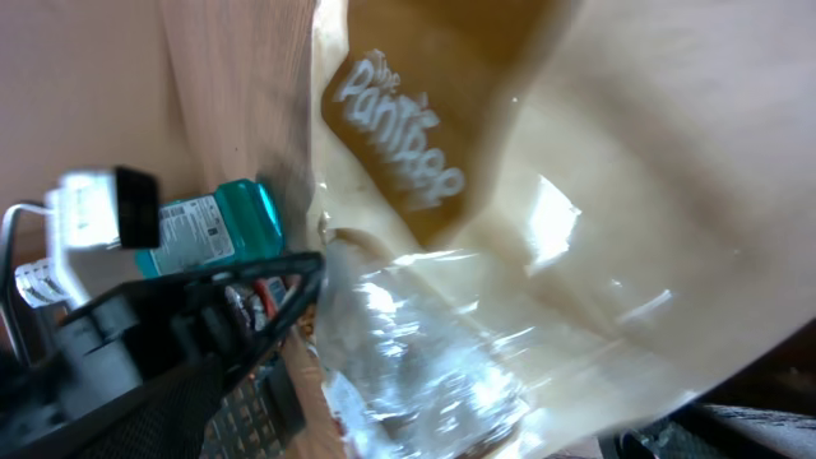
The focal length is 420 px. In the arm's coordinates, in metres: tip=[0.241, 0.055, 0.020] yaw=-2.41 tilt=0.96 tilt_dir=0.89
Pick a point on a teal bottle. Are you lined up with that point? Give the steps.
Teal bottle: pixel (219, 225)
Going straight down, the gripper lands at: (509, 318)
Gap right in the image ≈ -0.263 m
Gap up in the image ≈ -0.093 m, ignoring height (the point only appears above the landing spot because of the viewpoint)
Image right, in the arm's axes = (cos(yaw), sin(yaw)) = (cos(-2.41), sin(-2.41)) = (-0.744, -0.668)
Image up, in the arm's axes = (-sin(yaw), cos(yaw)) = (0.668, -0.744)
Move = gap right * image right + gap up * image up = -0.263 * (-0.744, -0.668) + (-0.093) * (0.668, -0.744) = (0.134, 0.245) m
Target = tip + move = (0.241, 0.055) + (0.134, 0.245) = (0.375, 0.300) m
Distance to move = sqrt(0.134^2 + 0.245^2) = 0.279 m
Lined up (within 0.02 m)? 0.279 >= 0.02, so no
